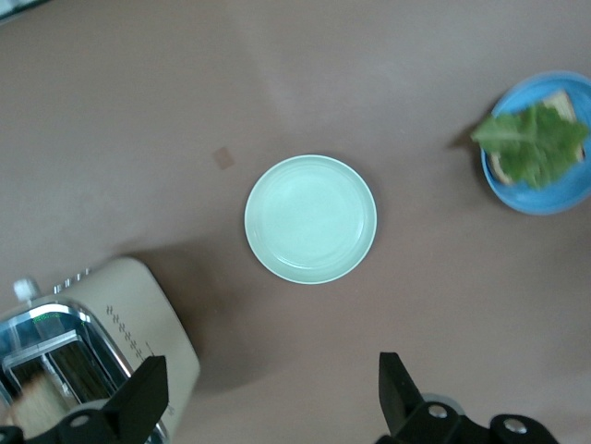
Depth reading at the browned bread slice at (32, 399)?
approx. 40.6 cm

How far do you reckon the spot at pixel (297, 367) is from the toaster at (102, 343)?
approx. 32.9 cm

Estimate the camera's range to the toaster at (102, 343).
approx. 41.1 cm

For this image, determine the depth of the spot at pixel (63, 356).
approx. 41.7 cm

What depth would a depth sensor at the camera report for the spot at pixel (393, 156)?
approx. 54.4 cm

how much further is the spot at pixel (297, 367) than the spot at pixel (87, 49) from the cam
approx. 11.4 cm

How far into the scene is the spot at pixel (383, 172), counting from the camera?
approx. 54.9 cm

